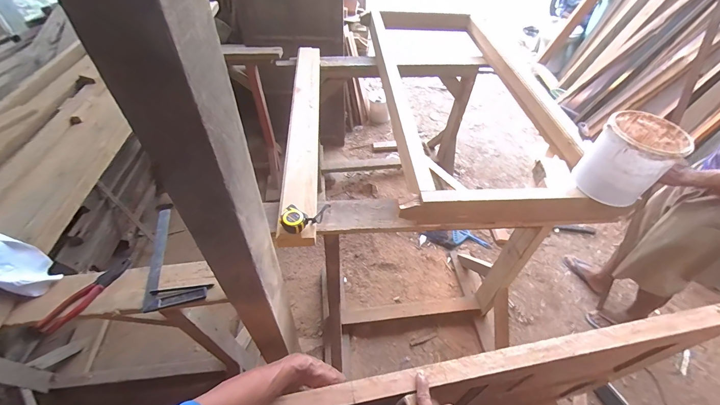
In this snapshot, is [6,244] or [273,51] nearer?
[6,244]

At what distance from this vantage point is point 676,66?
182.0cm

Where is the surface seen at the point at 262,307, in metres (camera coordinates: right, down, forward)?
(-0.204, 0.219, 0.659)

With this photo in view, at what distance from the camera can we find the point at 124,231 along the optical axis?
60.43 inches

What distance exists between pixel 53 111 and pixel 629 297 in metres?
2.36

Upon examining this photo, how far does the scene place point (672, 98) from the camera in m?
1.80

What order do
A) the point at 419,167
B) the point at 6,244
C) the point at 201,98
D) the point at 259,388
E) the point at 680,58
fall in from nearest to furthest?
the point at 201,98, the point at 259,388, the point at 6,244, the point at 419,167, the point at 680,58

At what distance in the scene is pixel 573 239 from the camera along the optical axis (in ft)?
6.00

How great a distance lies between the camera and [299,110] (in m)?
1.22

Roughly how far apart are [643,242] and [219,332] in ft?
5.13

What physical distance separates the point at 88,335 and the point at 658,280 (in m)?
2.23

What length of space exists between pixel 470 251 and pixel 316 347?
3.138 feet

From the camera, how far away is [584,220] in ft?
3.14

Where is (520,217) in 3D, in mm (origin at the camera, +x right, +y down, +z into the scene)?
(481, 45, 942)

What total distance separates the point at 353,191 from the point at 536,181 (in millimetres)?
1185

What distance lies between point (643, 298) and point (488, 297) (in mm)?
625

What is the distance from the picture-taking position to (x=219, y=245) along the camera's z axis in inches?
20.13

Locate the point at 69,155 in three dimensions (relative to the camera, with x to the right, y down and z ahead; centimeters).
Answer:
(-73.8, -12.0, 80.0)

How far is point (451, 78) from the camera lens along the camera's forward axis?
67.72 inches

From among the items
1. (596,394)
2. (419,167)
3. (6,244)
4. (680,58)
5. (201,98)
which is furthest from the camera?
(680,58)

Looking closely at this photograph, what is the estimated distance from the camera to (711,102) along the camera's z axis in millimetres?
1612

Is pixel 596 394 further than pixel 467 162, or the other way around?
pixel 467 162

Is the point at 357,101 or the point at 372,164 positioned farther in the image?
the point at 357,101
